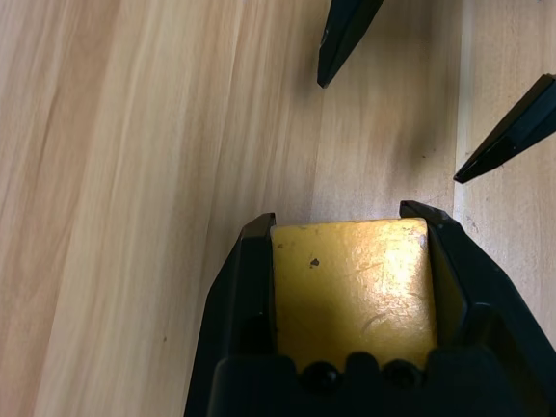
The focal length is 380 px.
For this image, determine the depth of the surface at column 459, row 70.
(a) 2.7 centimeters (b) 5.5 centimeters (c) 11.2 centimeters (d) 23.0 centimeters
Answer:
d
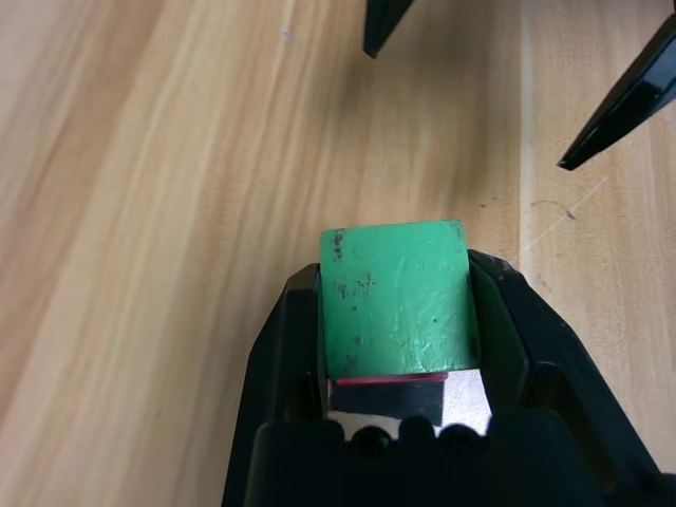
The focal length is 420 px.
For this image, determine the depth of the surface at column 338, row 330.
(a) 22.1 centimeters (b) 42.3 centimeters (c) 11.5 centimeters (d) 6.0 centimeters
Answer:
c
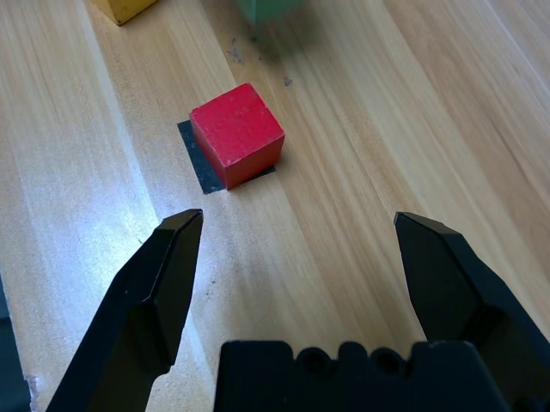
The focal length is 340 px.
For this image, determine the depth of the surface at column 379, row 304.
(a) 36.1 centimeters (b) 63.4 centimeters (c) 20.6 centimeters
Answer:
c
